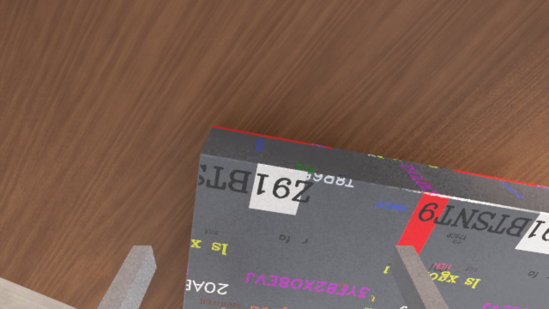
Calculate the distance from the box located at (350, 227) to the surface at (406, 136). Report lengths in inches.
2.7 in
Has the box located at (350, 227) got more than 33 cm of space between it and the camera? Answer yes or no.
No
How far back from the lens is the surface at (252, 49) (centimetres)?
16.5 cm
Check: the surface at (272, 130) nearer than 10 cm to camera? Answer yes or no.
No
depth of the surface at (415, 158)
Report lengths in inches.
7.8 in
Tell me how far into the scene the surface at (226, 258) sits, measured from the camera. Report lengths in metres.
0.178 m
